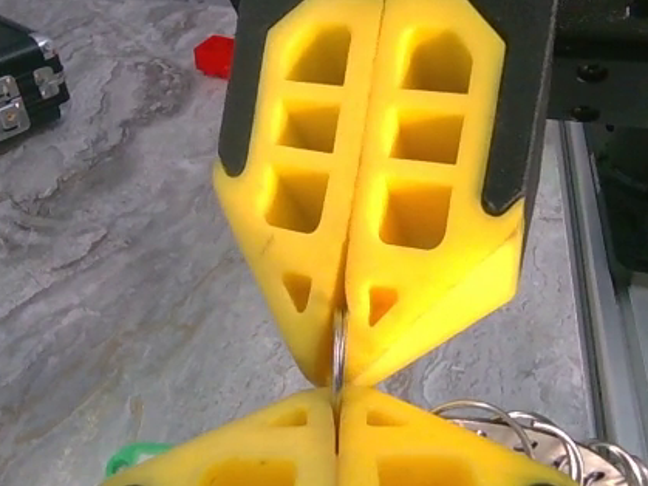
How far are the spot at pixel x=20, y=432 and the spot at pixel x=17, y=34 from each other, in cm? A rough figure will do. 28 centimetres
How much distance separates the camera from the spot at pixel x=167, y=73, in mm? 515 millimetres
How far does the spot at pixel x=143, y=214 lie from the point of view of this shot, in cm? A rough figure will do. 38 centimetres
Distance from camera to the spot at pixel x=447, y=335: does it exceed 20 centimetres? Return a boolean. false
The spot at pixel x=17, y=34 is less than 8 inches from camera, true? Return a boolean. false
